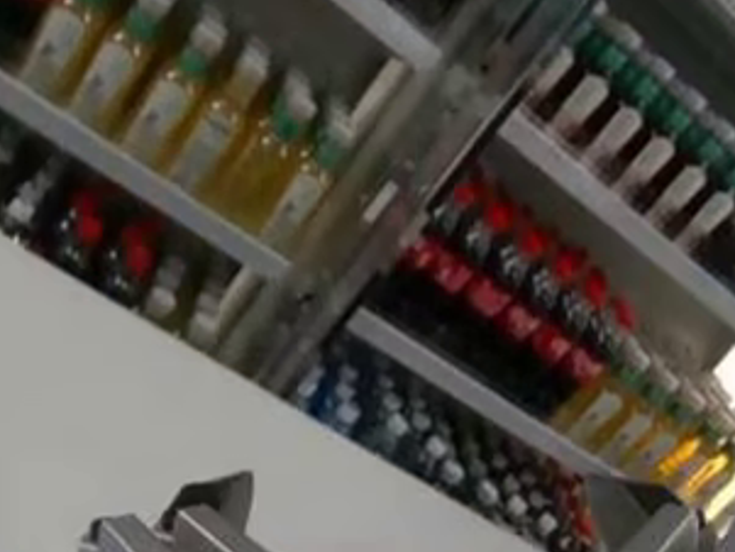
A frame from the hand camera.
farther from camera: the surface at (x=103, y=350) or the surface at (x=220, y=274)? The surface at (x=220, y=274) is more distant.
What's the straight distance from the surface at (x=421, y=45) over to the surface at (x=220, y=274)? Estimated: 0.512 m.
How far does the surface at (x=194, y=411) lie from the point of view of this shot? The depth is 0.522 m.
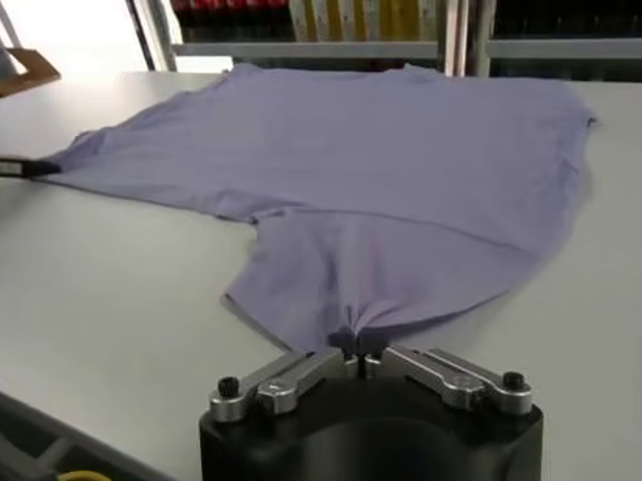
farther from camera: the surface at (x=41, y=400) or the surface at (x=102, y=84)? The surface at (x=102, y=84) is more distant.
What's the straight distance from the surface at (x=385, y=218) over to the surface at (x=41, y=400)? Estimated: 0.252 m.
How far does the surface at (x=422, y=161) lie from the point of view of this shot? The depth is 0.417 m.
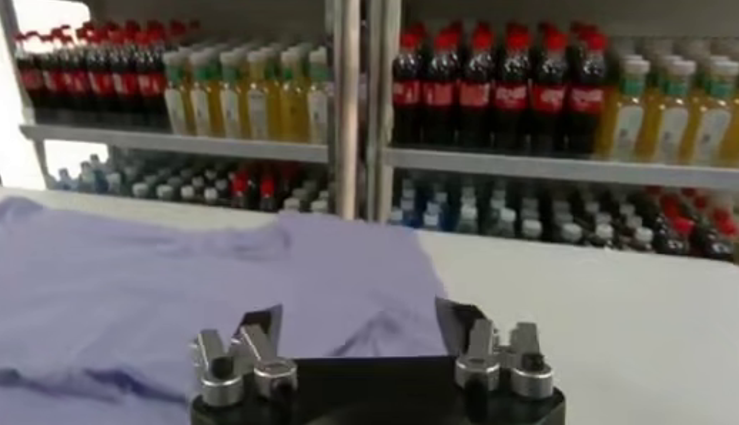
farther from camera: the surface at (x=121, y=159) or the surface at (x=434, y=130)? The surface at (x=121, y=159) is more distant.
What's the straight distance from the surface at (x=595, y=284) over to the surface at (x=381, y=106)? Estimated: 0.675 m.
How far does the surface at (x=595, y=284) lie from the point of view of this shot? The depth is 0.429 m.
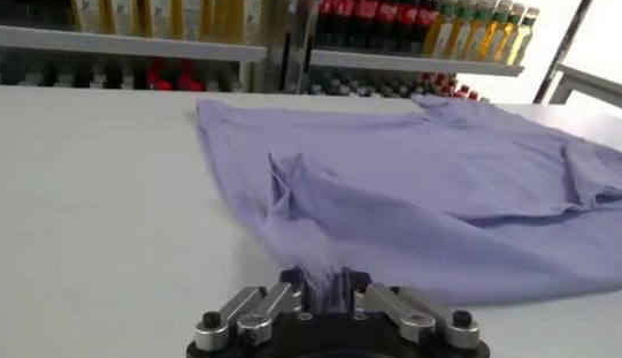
farther from camera: the surface at (x=217, y=10) or the surface at (x=492, y=66)? The surface at (x=492, y=66) is more distant.
What's the straight distance from the surface at (x=70, y=104) over to the surface at (x=492, y=66)? Estimated: 1.301 m.
How far does the surface at (x=70, y=104) lie from the point of view of this shot? The depth is 0.366 m.
